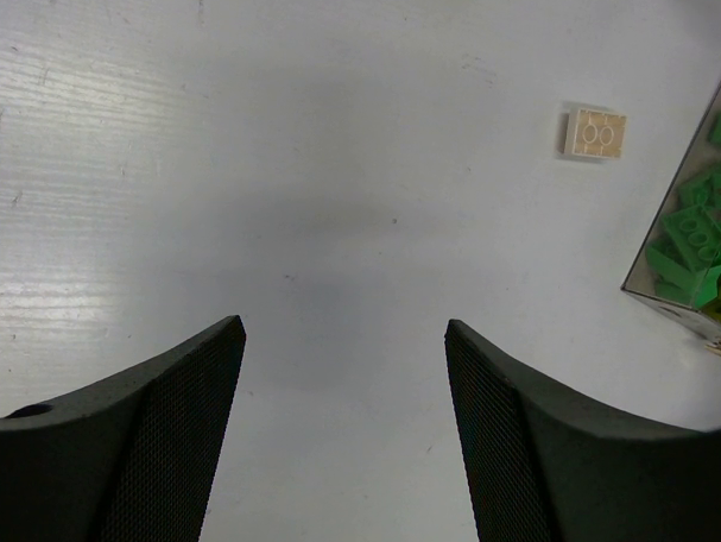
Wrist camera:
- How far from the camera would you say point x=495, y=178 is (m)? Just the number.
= 0.322
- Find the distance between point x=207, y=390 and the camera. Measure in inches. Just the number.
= 4.6
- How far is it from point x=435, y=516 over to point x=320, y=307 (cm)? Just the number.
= 20.7
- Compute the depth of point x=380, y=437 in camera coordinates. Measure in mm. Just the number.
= 332
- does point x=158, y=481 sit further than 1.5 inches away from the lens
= yes
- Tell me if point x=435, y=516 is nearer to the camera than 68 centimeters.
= yes
